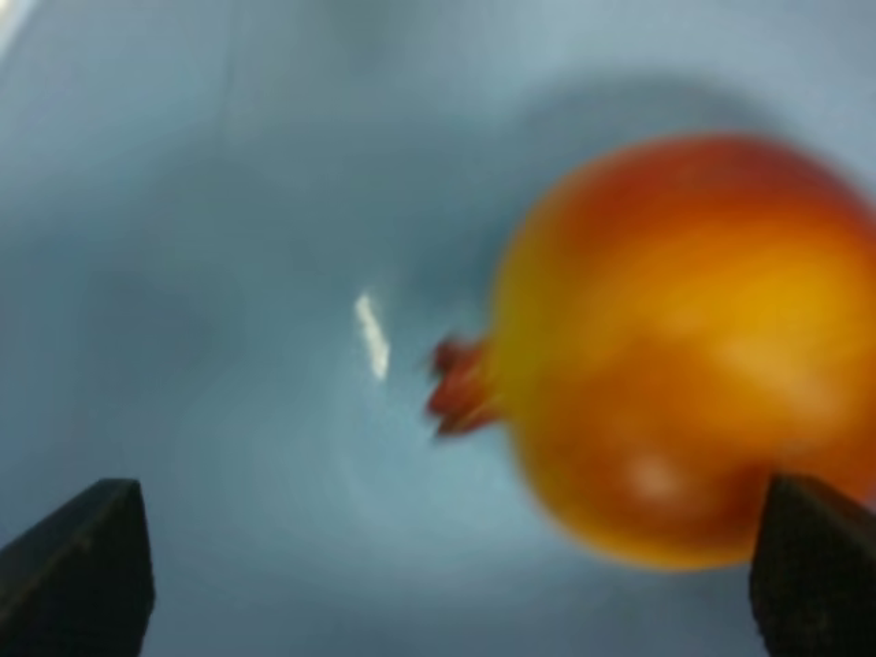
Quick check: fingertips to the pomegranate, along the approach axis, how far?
20 millimeters in the pointing direction.

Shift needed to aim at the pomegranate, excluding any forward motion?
Just 35 millimeters to the right and 21 millimeters up.

